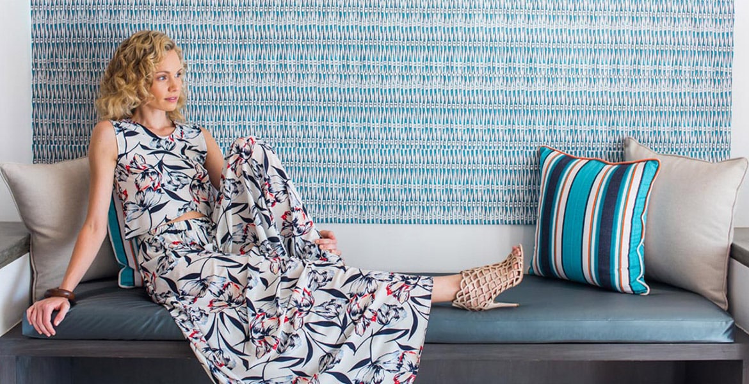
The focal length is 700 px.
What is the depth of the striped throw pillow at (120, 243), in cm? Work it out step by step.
Opposite edges: (113, 194), (131, 288)
Actual span ≈ 32.4 cm
Span in pixels = √((131 - 113)² + (288 - 194)²) = 96 px
Distance = focal length · actual span / span in pixels = 700 · 32.4 / 96 = 236.2 cm
